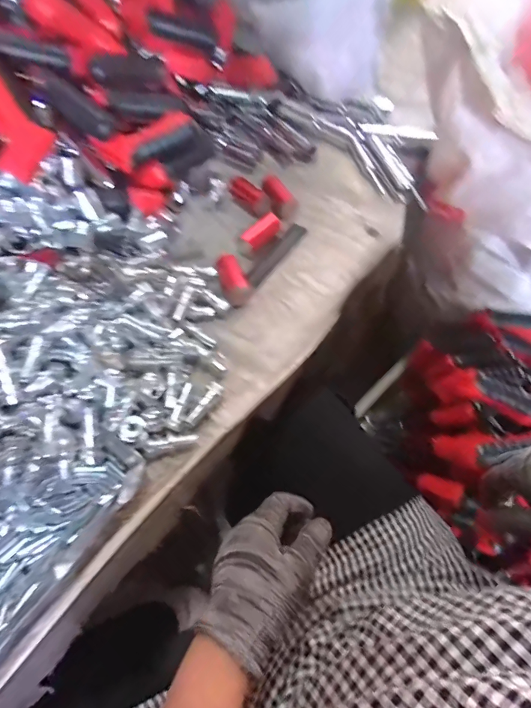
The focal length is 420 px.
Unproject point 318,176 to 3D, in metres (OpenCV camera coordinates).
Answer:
(0.083, -0.279, 0.656)

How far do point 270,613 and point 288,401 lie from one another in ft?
1.218

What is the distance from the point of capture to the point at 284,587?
298 mm

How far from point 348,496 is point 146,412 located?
0.387 m

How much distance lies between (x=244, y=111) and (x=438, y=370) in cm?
54.7

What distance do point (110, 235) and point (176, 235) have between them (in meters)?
0.086

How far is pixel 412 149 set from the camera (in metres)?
0.700

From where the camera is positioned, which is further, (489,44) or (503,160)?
(503,160)

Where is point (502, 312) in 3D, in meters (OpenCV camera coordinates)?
(0.415, -0.072, 0.731)

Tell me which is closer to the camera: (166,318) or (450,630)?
(450,630)

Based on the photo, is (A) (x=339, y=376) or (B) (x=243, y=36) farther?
(A) (x=339, y=376)

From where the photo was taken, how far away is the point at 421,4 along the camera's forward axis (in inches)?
20.55

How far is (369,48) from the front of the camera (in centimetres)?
74.2

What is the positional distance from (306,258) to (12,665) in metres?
0.500

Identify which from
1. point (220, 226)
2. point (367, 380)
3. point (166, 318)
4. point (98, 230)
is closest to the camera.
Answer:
point (166, 318)

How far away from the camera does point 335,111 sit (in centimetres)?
74.3

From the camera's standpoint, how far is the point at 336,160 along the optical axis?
681 millimetres

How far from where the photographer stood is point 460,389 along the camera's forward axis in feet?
2.032

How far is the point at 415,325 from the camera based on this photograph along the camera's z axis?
108.9 centimetres

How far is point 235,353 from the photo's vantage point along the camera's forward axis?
48.1 centimetres

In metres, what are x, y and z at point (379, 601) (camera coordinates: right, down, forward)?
(0.115, 0.249, 0.421)

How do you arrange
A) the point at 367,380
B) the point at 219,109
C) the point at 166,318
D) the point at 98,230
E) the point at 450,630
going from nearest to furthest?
1. the point at 450,630
2. the point at 166,318
3. the point at 98,230
4. the point at 219,109
5. the point at 367,380

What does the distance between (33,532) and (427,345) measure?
62.0 centimetres
